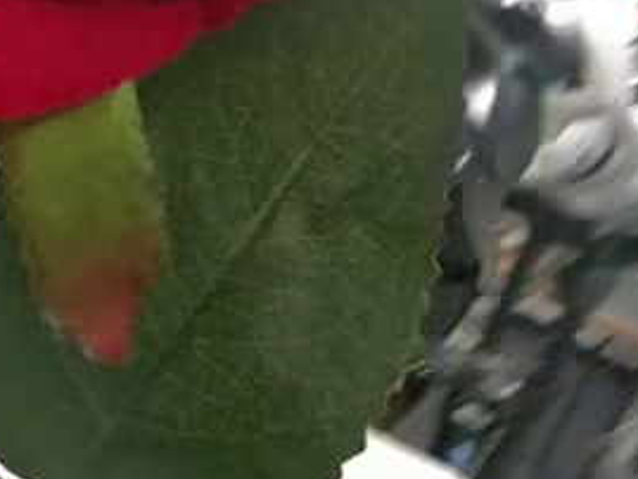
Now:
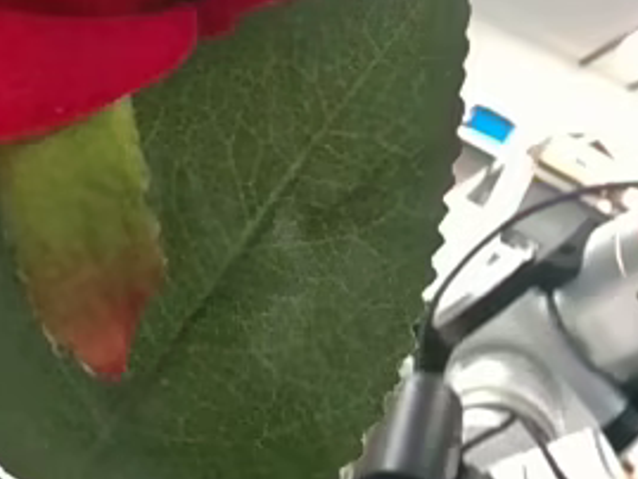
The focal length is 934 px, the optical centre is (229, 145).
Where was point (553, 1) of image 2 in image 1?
out of view
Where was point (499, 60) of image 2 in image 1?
out of view
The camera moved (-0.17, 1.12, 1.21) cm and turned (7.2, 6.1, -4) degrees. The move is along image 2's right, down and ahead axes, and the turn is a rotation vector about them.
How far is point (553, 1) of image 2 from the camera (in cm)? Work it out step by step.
Match in image 1: out of view, so can't triangulate
Estimated depth ≈ 473.3 cm
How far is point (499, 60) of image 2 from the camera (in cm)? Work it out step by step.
Match in image 1: out of view, so can't triangulate
Estimated depth ≈ 541.6 cm
